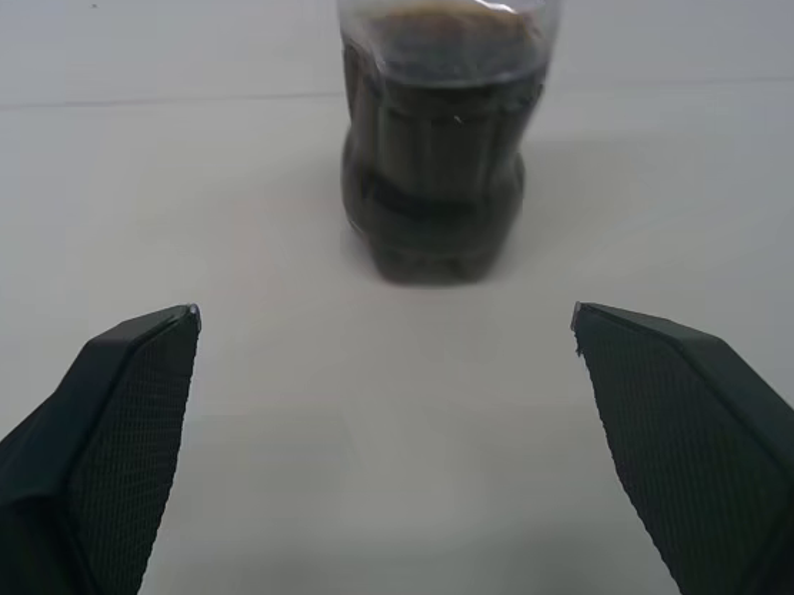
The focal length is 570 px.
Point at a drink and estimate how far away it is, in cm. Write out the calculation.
Location: (433, 167)
Opposite edges: (347, 140), (519, 140)
Apparent size = 519 − 347 = 172 px
Real size ≈ 5.4 cm
Distance = focal length × real size ÷ apparent size = 570 × 5.4 ÷ 172 = 17.9 cm
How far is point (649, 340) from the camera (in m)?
0.08
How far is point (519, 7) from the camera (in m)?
0.15
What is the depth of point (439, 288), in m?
0.20
